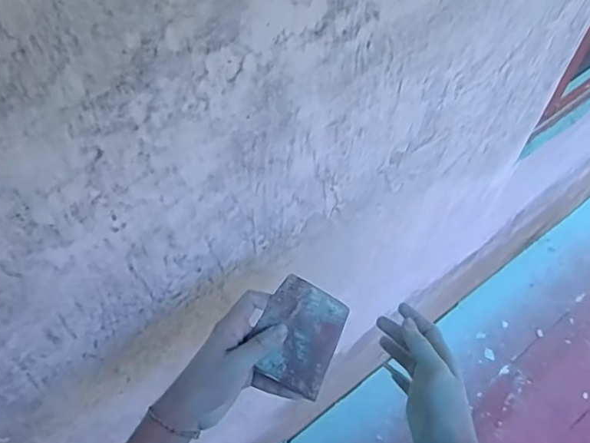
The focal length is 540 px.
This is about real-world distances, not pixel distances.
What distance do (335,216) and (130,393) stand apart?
35.1 centimetres

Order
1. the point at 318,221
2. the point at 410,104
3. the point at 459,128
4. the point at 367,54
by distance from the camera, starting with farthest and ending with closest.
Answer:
the point at 459,128
the point at 318,221
the point at 410,104
the point at 367,54

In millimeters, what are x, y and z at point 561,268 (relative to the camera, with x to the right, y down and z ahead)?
(1167, 205, 2304)

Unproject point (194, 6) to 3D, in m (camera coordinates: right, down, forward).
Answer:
(-0.062, -0.132, 0.341)

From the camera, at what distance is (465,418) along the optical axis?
0.485 m

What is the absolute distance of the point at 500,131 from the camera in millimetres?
893

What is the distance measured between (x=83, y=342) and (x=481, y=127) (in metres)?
0.625

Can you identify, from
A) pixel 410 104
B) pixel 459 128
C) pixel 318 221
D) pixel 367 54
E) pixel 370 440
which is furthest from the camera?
pixel 370 440

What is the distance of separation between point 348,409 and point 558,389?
32.32 inches

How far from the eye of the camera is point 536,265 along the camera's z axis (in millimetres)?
2308

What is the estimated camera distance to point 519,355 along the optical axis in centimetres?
211.2

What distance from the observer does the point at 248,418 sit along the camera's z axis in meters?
1.255

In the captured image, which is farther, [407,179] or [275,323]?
[407,179]

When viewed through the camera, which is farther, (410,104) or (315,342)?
(410,104)

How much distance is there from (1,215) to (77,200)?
0.050m

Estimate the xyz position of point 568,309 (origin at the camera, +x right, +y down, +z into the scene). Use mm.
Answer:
(1144, 370, 2204)

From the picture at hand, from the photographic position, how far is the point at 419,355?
51.9cm

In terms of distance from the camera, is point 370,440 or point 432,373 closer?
point 432,373

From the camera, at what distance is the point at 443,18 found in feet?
1.727

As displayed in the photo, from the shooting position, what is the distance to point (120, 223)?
1.473 feet

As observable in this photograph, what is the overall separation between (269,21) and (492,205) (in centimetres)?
102.4

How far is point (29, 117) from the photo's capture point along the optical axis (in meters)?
0.327

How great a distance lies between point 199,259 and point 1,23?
331mm
